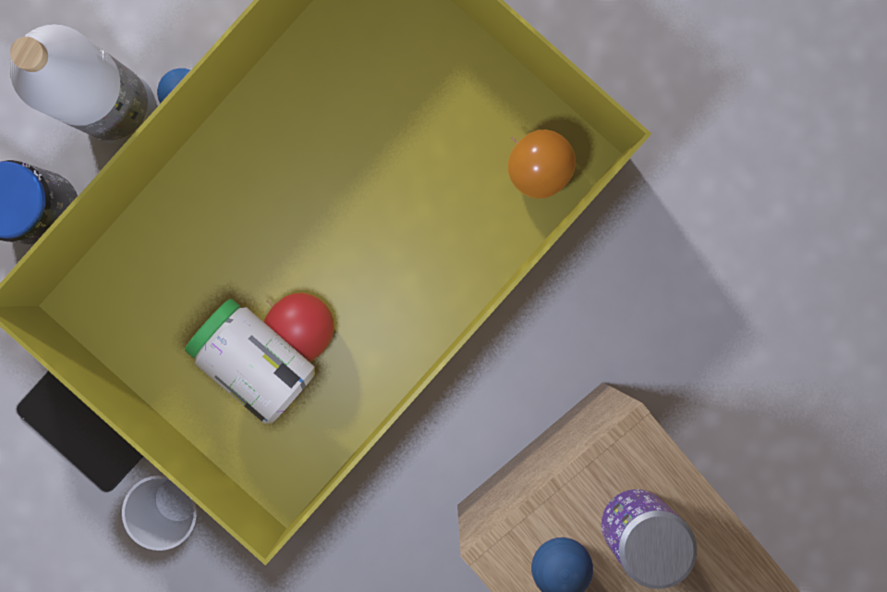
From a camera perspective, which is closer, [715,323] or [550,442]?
[550,442]

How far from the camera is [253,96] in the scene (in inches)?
55.11

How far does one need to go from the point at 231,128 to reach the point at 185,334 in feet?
0.815

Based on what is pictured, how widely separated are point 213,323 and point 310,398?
0.191m

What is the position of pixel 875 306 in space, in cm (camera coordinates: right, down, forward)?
(50.9, 1.3, 140.2)

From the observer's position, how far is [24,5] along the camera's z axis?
1.403 m

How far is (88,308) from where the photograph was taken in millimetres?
1399

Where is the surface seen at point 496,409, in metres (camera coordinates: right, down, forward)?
(0.063, 0.133, 1.402)

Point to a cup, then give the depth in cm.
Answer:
(158, 513), 139.0 cm

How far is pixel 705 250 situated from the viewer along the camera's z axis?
1.402 metres

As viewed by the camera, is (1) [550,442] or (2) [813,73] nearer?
(1) [550,442]

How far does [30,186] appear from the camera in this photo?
1273 millimetres

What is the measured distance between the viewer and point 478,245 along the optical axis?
4.590 feet

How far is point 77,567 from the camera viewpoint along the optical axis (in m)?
1.401

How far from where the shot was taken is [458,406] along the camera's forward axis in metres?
1.402

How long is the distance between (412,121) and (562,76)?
7.77 inches

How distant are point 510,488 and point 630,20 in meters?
0.571

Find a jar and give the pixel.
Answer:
(249, 361)
